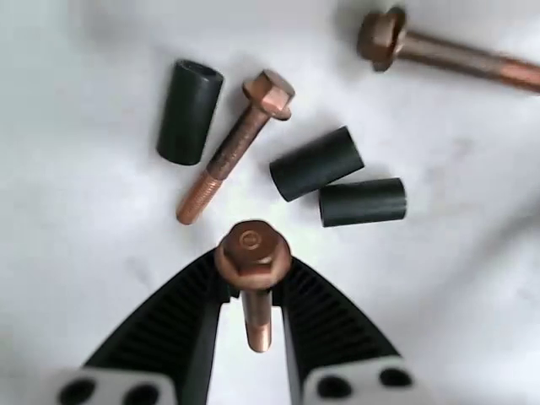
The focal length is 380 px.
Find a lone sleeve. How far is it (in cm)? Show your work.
Pixel: (189, 110)
Opposite edges: (164, 106), (211, 120)
Size in pixels = sqrt((211 - 164)**2 + (120 - 106)**2) = 49 px
Actual size ~ 1.7 cm
Depth = focal length * actual size / size in pixels = 380 * 1.7 / 49 = 13.2 cm
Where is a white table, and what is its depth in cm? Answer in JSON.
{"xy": [75, 253], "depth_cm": 19.5}
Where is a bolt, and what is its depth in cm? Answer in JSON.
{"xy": [251, 258], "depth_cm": 10.9}
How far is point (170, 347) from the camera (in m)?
0.087
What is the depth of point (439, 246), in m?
0.185
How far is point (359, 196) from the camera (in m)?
0.152
